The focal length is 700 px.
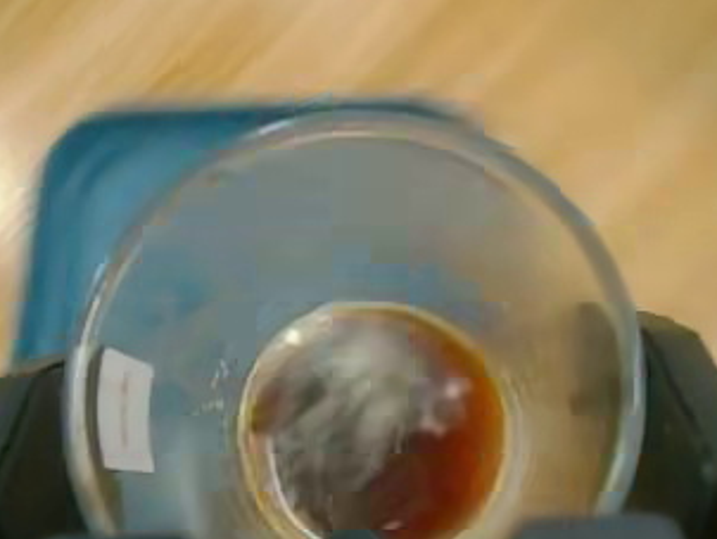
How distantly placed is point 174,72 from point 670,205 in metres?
0.186

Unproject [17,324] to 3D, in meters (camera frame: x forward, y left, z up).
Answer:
(0.256, 0.124, -0.020)

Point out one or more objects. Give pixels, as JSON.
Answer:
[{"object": "coffee", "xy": [371, 430]}]

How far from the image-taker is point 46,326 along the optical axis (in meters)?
0.259

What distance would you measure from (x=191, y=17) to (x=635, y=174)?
0.578 ft

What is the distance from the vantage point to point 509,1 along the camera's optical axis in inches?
10.50

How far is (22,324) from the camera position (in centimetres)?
25.5

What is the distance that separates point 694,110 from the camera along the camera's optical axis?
24.1 centimetres

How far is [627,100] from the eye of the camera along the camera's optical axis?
0.247 meters

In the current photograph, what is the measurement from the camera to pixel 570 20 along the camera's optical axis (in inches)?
10.24

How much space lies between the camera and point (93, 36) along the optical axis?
297 millimetres

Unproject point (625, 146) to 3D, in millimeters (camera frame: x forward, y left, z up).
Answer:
(242, -88, 40)

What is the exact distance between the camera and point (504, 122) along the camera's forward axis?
253mm
